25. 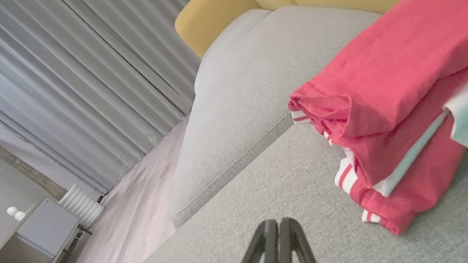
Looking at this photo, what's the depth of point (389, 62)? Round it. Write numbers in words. Nineteen centimetres.
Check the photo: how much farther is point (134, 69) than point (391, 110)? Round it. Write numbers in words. Three hundred fifty-six centimetres.
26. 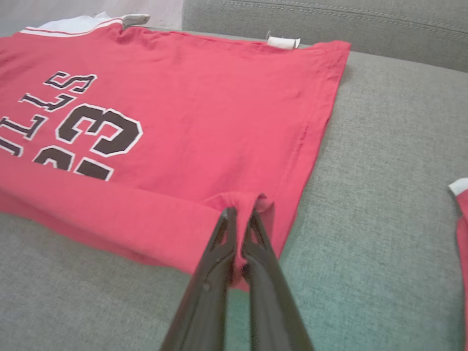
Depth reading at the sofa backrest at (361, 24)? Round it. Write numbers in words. Thirty-three centimetres.
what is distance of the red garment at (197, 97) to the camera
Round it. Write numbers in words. Twenty-two centimetres.
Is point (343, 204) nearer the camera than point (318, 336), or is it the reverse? Point (318, 336).
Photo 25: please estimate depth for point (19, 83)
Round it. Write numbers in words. Three hundred seventy-three centimetres.
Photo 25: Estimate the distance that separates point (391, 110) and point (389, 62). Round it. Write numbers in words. Four centimetres.
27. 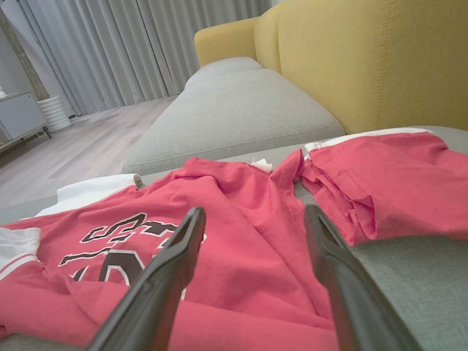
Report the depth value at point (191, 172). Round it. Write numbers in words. Twenty-eight centimetres.
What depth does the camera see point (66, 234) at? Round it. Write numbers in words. Twenty-seven centimetres.
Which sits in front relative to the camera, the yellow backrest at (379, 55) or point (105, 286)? Point (105, 286).
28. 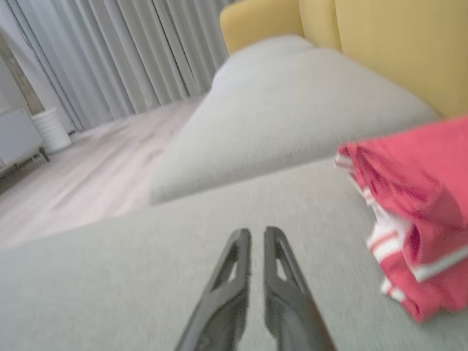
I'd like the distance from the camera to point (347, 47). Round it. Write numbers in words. One hundred thirty-four centimetres.
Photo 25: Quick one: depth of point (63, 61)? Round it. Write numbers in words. Three hundred sixty-nine centimetres.
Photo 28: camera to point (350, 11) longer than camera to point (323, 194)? Yes.
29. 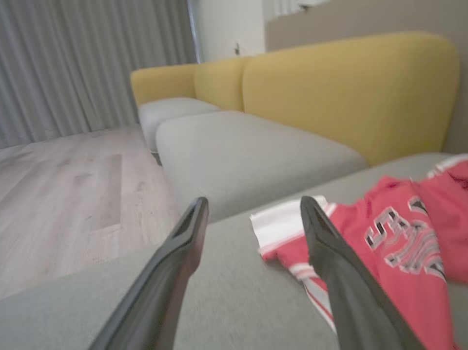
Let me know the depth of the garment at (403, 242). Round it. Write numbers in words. Twenty-five centimetres.
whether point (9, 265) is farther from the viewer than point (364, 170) Yes.
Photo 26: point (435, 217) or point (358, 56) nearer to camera Point (435, 217).
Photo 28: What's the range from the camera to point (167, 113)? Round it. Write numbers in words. Three hundred twenty-three centimetres.
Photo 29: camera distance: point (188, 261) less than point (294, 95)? Yes.
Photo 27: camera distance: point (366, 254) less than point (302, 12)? Yes.
